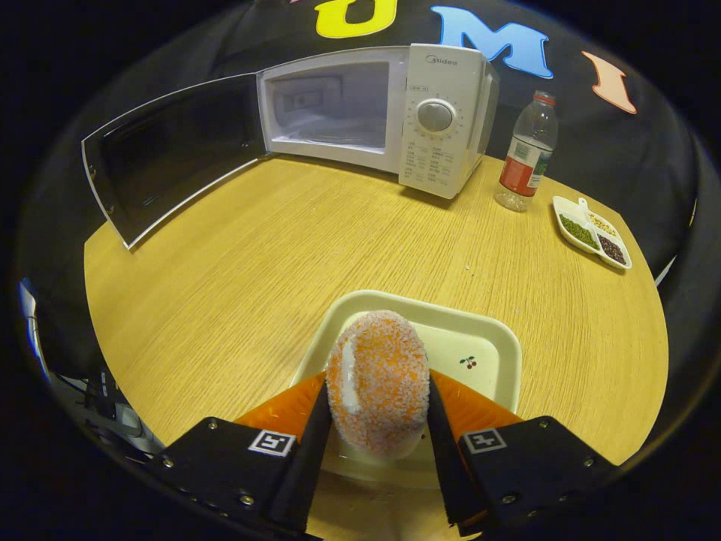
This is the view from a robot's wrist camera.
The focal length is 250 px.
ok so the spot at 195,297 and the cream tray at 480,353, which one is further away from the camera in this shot That would be the spot at 195,297.
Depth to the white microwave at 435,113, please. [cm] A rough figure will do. 20 cm.
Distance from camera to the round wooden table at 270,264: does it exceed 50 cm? no
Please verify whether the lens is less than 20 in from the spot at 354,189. yes
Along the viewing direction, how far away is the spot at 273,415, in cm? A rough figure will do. About 9 cm from the camera.
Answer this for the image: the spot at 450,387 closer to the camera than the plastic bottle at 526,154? yes
